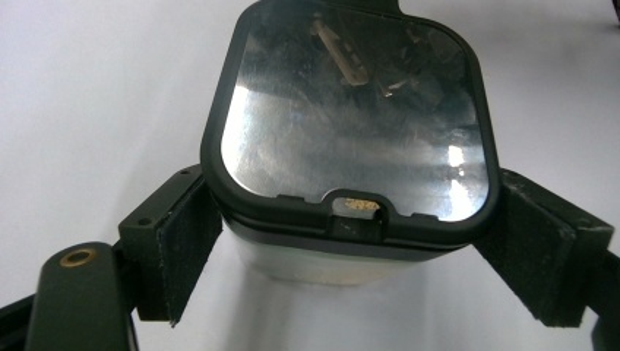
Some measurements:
Give me the range from the camera to the lid at x=351, y=123.
=> 0.074 m
How far is the spot at pixel x=46, y=299 from me, looking through this camera?
=> 0.054 m
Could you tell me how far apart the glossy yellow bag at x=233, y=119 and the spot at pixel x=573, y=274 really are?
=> I can't find the glossy yellow bag in this picture.
